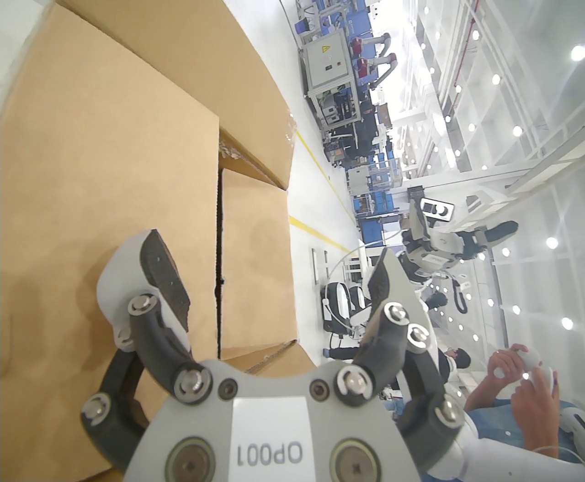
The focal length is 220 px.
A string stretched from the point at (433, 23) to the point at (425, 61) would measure 86.1 centimetres.
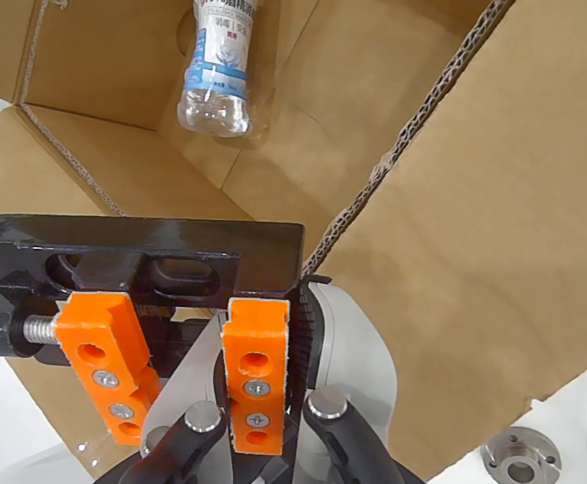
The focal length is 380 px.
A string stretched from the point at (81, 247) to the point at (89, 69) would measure 31.9 centimetres.
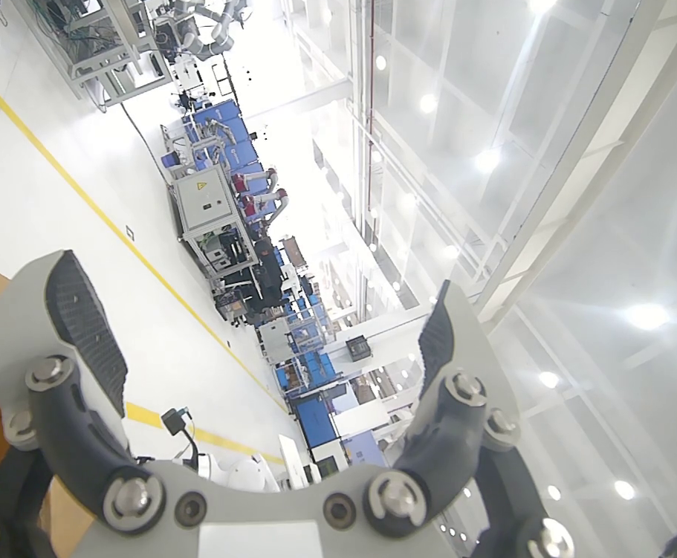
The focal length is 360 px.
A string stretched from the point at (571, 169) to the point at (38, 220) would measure 438.4 centimetres.
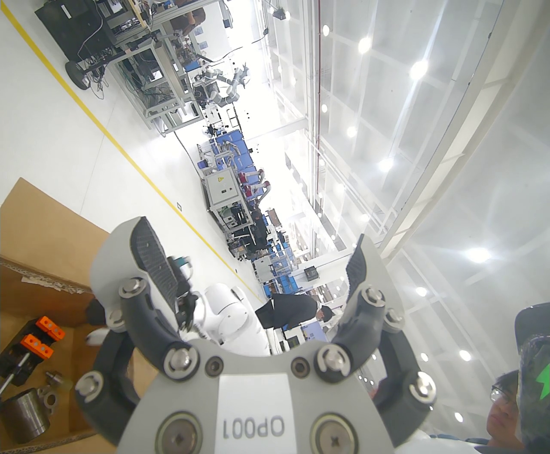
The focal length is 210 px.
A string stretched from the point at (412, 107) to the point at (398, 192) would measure 188.2 centimetres.
